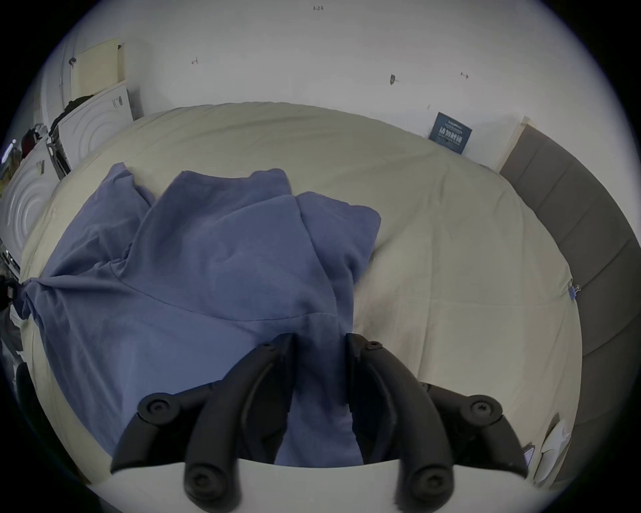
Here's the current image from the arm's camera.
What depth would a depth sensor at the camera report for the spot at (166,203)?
0.144 metres

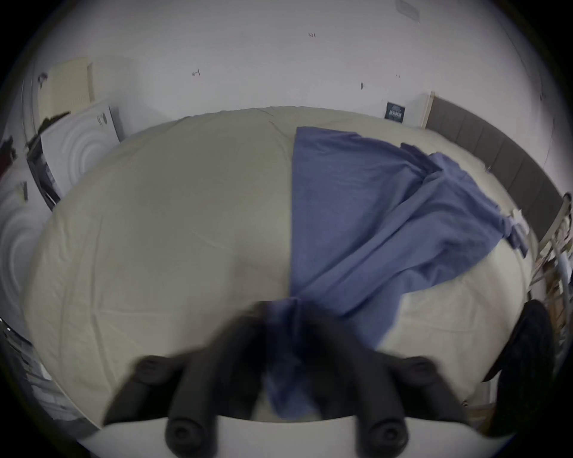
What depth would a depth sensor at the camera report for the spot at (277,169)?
0.249 metres

